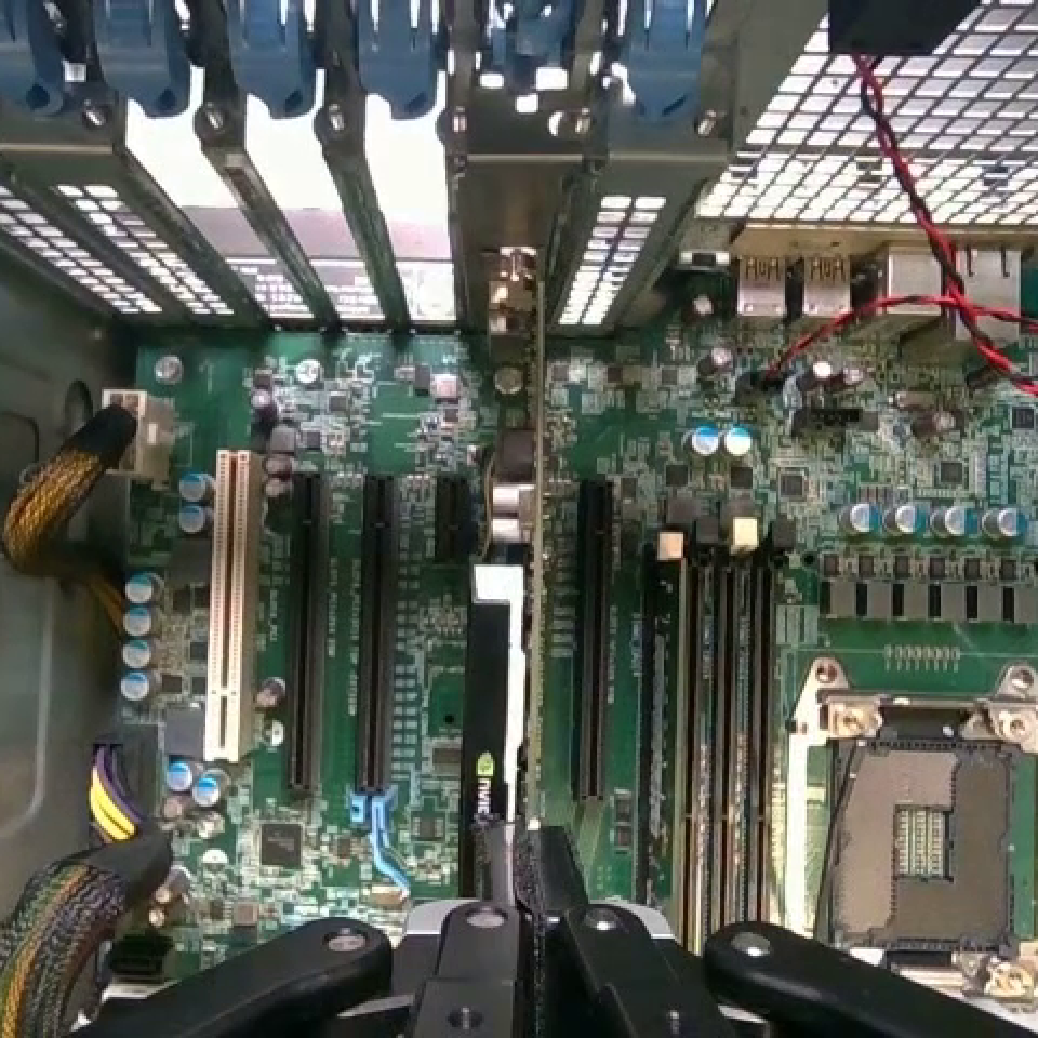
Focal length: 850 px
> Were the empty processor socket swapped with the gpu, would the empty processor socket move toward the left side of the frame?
yes
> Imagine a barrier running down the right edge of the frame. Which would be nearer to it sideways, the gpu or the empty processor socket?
the empty processor socket
